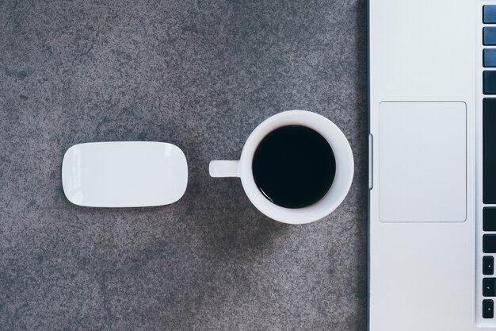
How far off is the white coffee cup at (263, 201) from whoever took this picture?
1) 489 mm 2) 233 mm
1
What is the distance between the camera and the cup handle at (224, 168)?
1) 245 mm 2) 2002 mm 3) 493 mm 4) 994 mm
3
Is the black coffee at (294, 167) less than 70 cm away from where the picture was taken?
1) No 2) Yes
2
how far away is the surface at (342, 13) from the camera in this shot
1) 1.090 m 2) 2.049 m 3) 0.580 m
3
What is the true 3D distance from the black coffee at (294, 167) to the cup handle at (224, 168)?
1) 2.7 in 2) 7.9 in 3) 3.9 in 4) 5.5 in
1
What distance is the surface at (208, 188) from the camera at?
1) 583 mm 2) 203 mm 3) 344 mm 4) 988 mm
1
